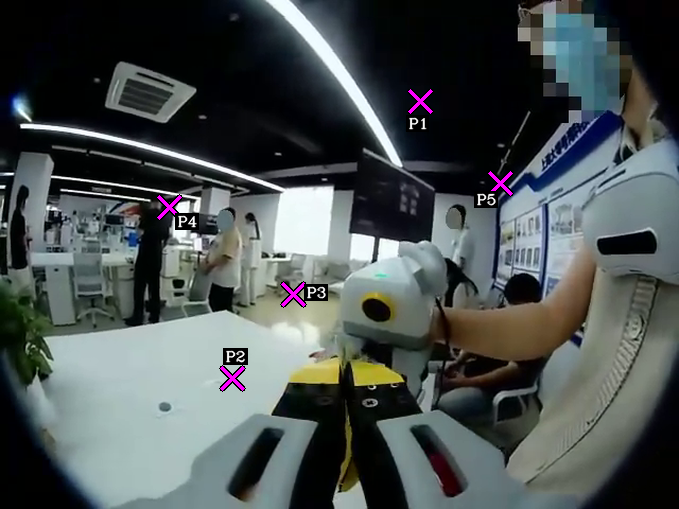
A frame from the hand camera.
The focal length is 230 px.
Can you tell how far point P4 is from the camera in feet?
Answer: About 7.8 ft from the camera.
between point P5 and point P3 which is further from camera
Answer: Point P3 is further away.
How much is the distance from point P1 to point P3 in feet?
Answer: I get 14.3 ft.
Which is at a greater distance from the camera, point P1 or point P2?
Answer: Point P1, it's more distant.
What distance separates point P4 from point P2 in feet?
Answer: Estimated: 9.5 ft.
